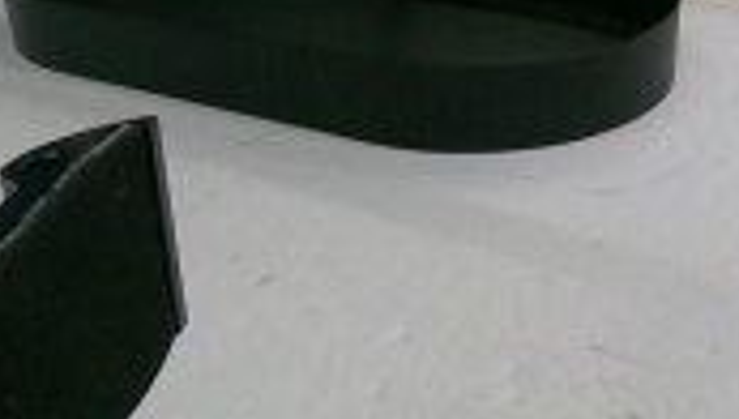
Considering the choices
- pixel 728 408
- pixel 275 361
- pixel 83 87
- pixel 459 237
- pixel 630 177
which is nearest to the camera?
pixel 728 408

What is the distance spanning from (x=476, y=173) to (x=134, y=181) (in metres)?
0.203

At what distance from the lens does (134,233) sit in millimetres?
85

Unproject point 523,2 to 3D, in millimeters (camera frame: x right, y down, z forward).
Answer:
(70, -94, 411)

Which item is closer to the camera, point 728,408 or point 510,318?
point 728,408

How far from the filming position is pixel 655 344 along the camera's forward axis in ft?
0.671

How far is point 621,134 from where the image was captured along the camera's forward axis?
0.974ft

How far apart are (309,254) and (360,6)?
20.6 cm

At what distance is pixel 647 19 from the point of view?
1.188 feet

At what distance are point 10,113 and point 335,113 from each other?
0.120 meters

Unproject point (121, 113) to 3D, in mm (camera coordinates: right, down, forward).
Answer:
(-84, -34, 337)

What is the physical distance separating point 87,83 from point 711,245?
9.54 inches

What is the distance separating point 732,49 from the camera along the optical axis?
35.6cm

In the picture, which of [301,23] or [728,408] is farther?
[301,23]

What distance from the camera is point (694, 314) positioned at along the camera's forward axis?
0.213 meters

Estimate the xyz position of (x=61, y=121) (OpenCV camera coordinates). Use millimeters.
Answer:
(-104, -31, 338)

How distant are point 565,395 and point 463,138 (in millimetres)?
115

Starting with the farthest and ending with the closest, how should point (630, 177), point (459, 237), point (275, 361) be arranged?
point (630, 177)
point (459, 237)
point (275, 361)

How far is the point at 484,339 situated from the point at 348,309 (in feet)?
0.114

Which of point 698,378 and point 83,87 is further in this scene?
point 83,87

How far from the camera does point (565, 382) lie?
19.8 cm

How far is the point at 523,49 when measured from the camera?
1.206ft

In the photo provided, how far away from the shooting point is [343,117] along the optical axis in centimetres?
30.7
